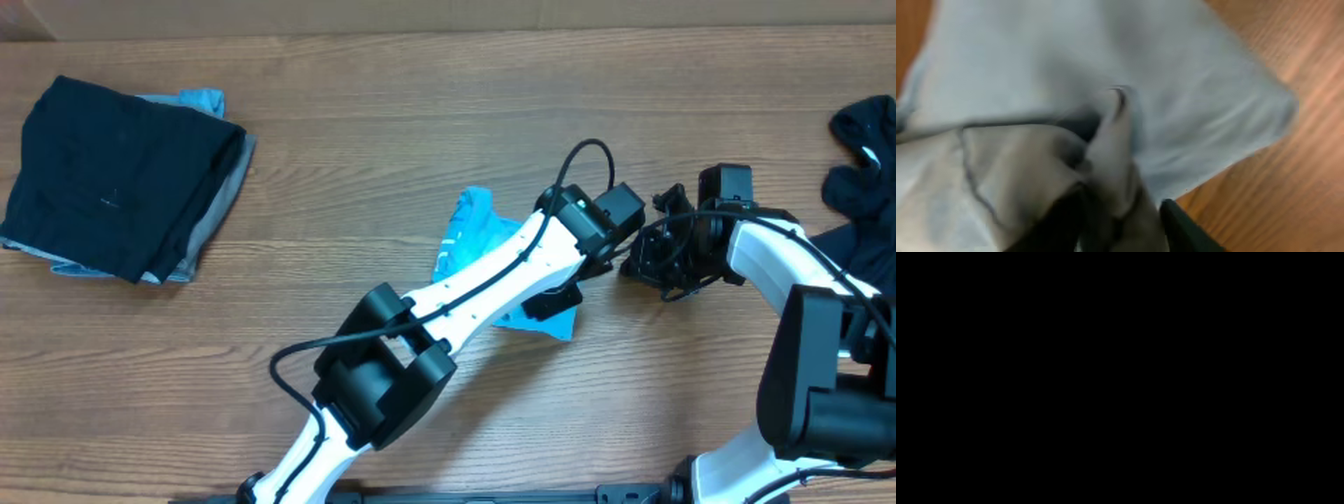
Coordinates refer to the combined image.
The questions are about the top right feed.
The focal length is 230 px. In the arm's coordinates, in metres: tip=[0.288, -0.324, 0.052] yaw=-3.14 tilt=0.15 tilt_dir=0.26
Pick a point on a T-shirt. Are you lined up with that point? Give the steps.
T-shirt: pixel (1176, 92)
Spot straight below the gripper: (1130, 145)
Error right in the picture: about 0.023 m
Error up in the picture: about 0.033 m
Picture right, in the arm's axes = (cos(yaw), sin(yaw)) = (cos(-3.14), sin(-3.14)) = (-1.000, -0.002)
Picture up, in the arm's axes = (-sin(yaw), cos(yaw)) = (0.002, -1.000)
Move = error right * picture right + error up * picture up = 0.023 * (-1.000, -0.002) + 0.033 * (0.002, -1.000) = (-0.023, -0.033) m
New position = tip + move = (0.288, -0.324) + (-0.023, -0.033) = (0.265, -0.357) m
Length of the move = sqrt((-0.023)^2 + (-0.033)^2) = 0.040 m
Lined up (within 0.02 m)? 0.040 >= 0.02, so no
